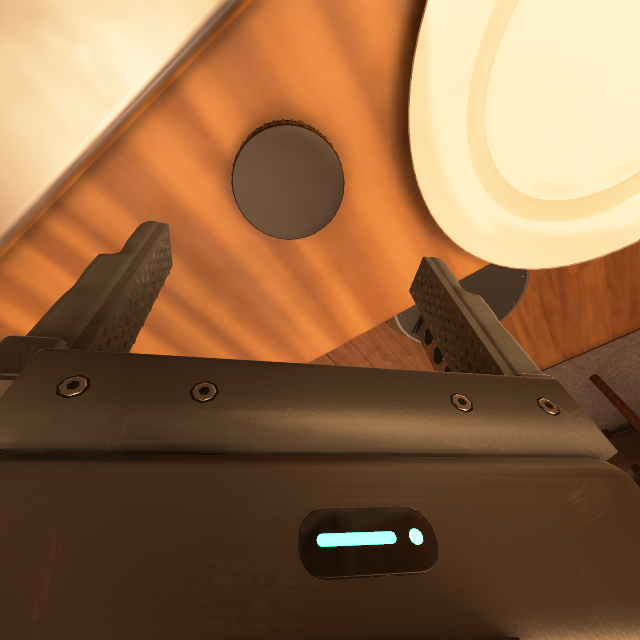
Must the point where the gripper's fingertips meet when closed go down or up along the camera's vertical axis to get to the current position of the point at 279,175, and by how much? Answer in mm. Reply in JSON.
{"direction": "up", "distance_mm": 64}

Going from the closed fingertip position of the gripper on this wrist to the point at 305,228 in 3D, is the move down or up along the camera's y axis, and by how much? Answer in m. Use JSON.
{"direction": "up", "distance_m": 0.037}

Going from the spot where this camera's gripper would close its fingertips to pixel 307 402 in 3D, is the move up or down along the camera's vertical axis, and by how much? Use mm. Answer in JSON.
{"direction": "down", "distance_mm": 42}

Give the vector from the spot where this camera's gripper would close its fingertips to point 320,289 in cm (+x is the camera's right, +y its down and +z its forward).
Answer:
(0.9, 0.1, 13.3)

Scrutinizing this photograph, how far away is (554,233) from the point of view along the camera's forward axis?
0.252 meters

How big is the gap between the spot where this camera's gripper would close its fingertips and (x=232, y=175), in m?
0.095

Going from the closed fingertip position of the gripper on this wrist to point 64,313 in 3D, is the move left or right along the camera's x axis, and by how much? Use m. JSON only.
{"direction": "left", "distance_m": 0.056}

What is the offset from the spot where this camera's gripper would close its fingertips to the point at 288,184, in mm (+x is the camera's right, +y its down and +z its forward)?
(-12, -60, 61)

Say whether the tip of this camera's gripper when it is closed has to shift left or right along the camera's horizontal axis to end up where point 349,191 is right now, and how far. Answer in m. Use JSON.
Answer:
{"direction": "right", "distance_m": 0.029}

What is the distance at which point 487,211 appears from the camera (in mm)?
236

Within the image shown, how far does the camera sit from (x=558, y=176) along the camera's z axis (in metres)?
0.235

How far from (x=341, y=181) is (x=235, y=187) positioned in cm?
6.8

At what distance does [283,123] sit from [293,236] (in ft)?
0.227

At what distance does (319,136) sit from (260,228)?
2.72 inches

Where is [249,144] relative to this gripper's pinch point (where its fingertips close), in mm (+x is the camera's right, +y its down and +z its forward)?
(-33, -76, 45)

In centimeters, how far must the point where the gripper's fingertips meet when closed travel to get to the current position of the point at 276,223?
8.9

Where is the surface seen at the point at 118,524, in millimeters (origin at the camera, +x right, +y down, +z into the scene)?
(-25, 25, 40)

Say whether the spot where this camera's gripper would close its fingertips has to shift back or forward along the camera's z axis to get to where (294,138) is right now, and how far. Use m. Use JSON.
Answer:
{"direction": "forward", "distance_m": 0.045}

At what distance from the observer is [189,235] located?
0.243 meters

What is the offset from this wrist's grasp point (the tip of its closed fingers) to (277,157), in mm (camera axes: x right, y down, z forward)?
(-17, -72, 51)
